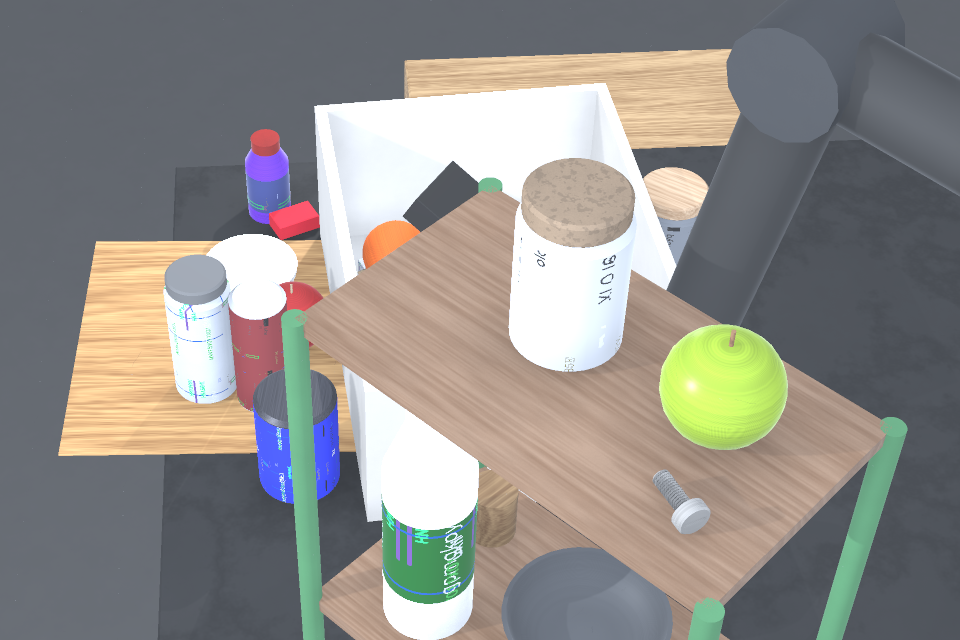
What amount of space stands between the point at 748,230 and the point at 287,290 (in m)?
0.72

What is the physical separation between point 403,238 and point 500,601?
0.59 metres

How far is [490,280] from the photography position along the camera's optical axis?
3.185 feet

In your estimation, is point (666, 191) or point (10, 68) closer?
point (666, 191)

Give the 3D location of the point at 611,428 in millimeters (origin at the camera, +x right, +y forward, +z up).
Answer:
(70, 890, -58)

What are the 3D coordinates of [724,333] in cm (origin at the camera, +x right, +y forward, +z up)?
(12.6, 85.9, -0.7)

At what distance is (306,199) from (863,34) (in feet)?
3.32

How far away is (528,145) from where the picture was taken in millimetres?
1745

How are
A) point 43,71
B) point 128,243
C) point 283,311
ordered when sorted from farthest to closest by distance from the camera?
1. point 43,71
2. point 128,243
3. point 283,311

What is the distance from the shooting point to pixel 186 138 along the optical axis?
11.184 feet

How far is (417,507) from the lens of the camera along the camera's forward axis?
1.01 m

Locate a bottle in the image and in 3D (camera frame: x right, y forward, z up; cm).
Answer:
(428,532), at (-3.1, 102.1, -13.0)

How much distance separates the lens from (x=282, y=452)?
147.0 cm

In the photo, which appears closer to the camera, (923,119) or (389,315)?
(923,119)

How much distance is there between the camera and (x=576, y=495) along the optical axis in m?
0.86

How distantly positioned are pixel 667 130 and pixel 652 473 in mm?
2333

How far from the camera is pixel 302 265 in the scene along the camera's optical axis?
5.757ft

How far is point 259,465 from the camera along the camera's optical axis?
4.973 ft
